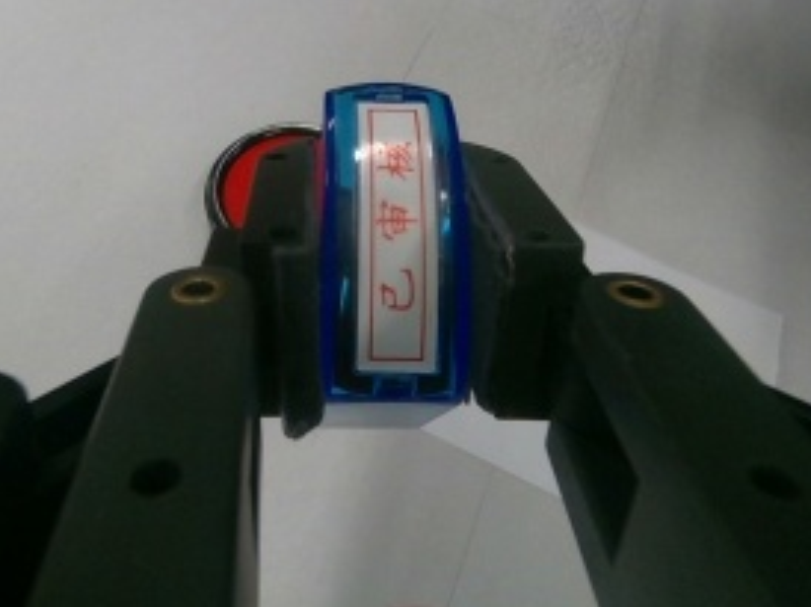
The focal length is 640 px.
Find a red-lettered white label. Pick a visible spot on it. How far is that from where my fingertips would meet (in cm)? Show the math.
Where the fingertips would meet: at (365, 230), depth ~ 10.8 cm
Red-lettered white label: at (395, 341), depth ~ 9.8 cm
Ahead = object depth - fingertip depth = 9.8 - 10.8 = -1.0 cm
Right of the fingertips ~ 0.4 cm
Down from the fingertips ~ 1.7 cm
Straight-line distance = sqrt(ahead**2 + right**2 + down**2) = sqrt((-1.0)**2 + 0.4**2 + 1.7**2) = 2.0 cm
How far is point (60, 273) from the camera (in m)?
0.236
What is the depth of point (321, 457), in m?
0.211
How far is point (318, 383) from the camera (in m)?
0.094
